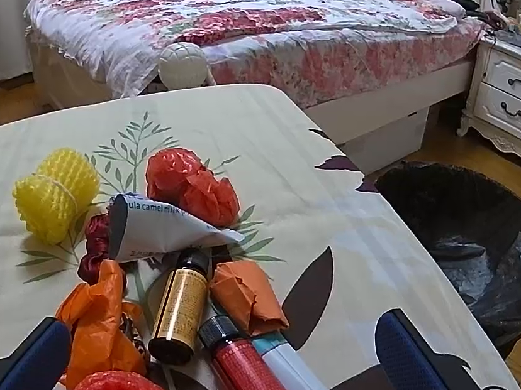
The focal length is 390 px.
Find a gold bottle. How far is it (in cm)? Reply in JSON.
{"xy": [179, 310], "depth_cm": 19.7}
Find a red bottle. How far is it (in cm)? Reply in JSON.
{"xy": [257, 384], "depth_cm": 16.4}
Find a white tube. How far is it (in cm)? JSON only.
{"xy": [295, 369], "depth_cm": 18.0}
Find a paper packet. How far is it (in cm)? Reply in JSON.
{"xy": [164, 229], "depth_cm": 22.1}
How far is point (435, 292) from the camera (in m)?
0.23
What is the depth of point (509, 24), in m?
1.39
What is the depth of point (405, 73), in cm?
118.4
